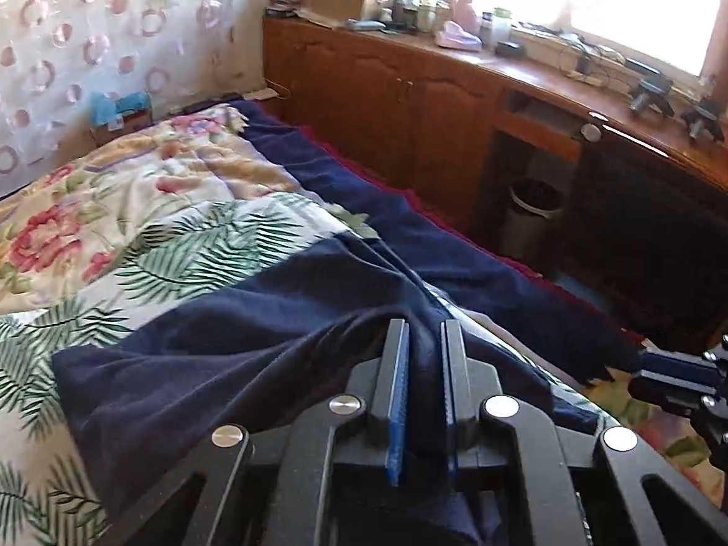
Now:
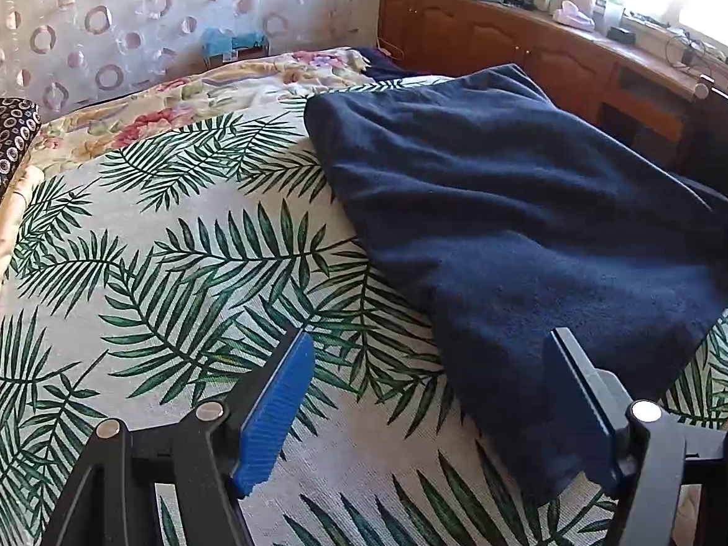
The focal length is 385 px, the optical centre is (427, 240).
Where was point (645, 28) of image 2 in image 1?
[536, 38]
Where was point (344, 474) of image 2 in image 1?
out of view
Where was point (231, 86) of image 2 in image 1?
[112, 171]
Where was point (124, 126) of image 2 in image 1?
[18, 231]
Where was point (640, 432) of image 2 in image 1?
on the gripper
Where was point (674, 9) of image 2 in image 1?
[566, 12]
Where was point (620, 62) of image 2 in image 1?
[508, 85]
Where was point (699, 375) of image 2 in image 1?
out of view
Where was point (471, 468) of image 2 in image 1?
out of view
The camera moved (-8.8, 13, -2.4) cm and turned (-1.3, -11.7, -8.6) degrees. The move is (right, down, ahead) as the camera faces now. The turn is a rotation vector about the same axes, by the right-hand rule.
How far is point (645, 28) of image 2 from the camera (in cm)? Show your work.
Match in image 1: (536, 38)
Lens distortion: too large to triangulate
Depth ≈ 117.7 cm
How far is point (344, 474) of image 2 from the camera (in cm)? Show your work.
Match in image 1: out of view, so can't triangulate
Depth ≈ 13.5 cm
